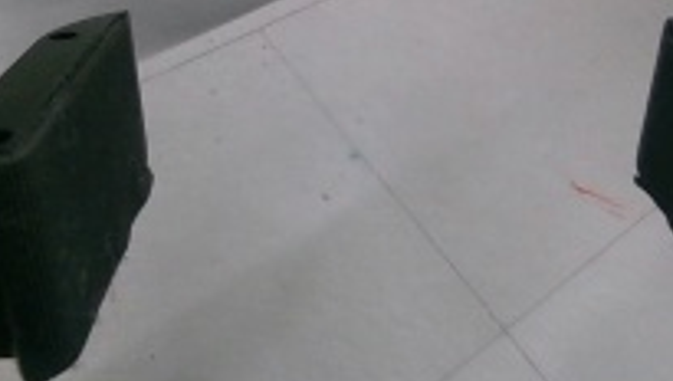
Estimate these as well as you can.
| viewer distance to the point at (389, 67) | 17.7 cm |
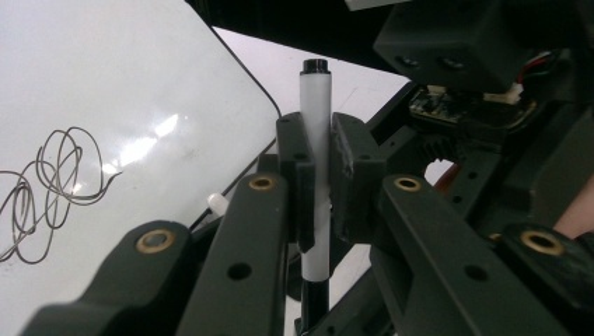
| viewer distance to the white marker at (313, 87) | 10.1 cm |
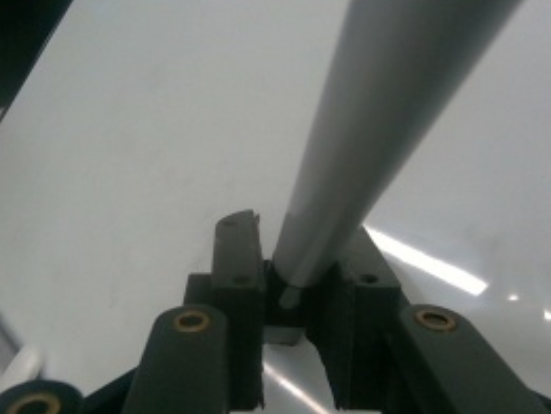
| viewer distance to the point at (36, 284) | 16.8 cm |
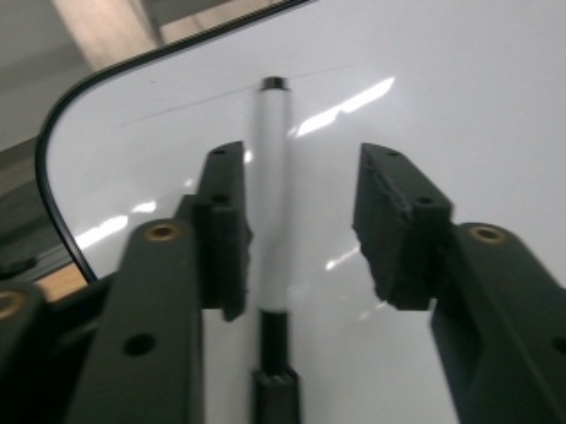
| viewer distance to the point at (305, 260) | 14.1 cm |
